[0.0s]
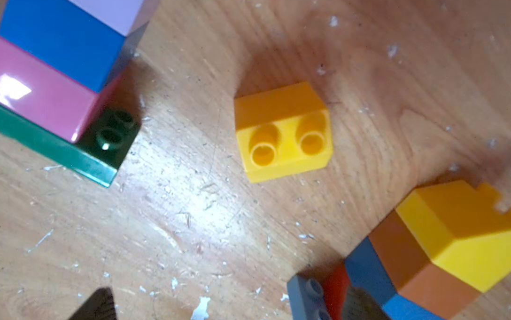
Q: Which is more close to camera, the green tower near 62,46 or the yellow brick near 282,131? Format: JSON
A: {"result": "green tower"}
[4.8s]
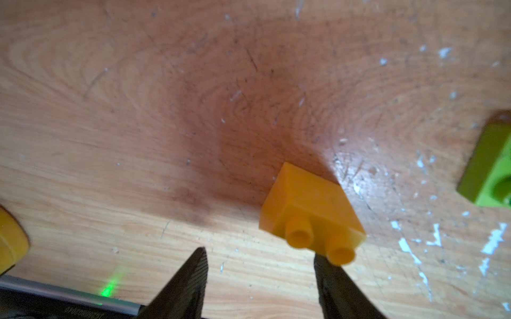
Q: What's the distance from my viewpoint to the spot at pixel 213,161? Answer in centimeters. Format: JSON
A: {"result_cm": 9.0}
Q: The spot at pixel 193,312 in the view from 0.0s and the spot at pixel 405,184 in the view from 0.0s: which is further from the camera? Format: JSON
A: {"result": "spot at pixel 193,312 in the view from 0.0s"}
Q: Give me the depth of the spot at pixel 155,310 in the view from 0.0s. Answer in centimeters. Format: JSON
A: {"result_cm": 18.6}
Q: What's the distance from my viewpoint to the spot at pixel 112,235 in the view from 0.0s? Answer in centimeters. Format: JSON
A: {"result_cm": 15.7}
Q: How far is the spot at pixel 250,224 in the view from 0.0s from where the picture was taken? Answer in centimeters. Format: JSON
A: {"result_cm": 16.2}
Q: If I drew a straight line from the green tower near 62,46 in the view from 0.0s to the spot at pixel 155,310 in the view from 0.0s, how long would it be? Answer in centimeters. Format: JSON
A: {"result_cm": 15.0}
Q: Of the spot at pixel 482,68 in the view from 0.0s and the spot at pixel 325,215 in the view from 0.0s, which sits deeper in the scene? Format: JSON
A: {"result": "spot at pixel 325,215 in the view from 0.0s"}
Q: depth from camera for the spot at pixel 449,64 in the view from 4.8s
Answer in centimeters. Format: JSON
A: {"result_cm": 6.5}
